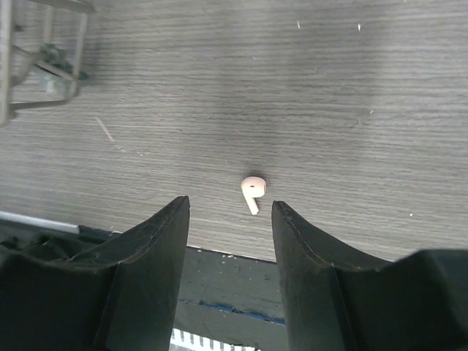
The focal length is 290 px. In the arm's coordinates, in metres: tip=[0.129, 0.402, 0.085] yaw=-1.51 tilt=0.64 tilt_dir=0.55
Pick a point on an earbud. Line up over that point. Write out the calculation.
Earbud: at (252, 191)
Spot straight below the gripper: (261, 172)
Offset right in the image ≈ -0.004 m
Offset up in the image ≈ -0.012 m
Image right, in the arm's axes = (cos(yaw), sin(yaw)) = (cos(-1.51), sin(-1.51)) = (0.061, -0.998)
Image up, in the arm's axes = (-sin(yaw), cos(yaw)) = (0.998, 0.061)
Move = offset right · image right + offset up · image up = -0.004 · (0.061, -0.998) + (-0.012) · (0.998, 0.061) = (-0.012, 0.003) m
Goal = tip + move = (0.129, 0.402) + (-0.012, 0.003) = (0.117, 0.405) m
Length of the move = √((-0.012)² + 0.003²) = 0.012 m
Lined up before moving (within 0.02 m)? 0.012 < 0.02, so yes
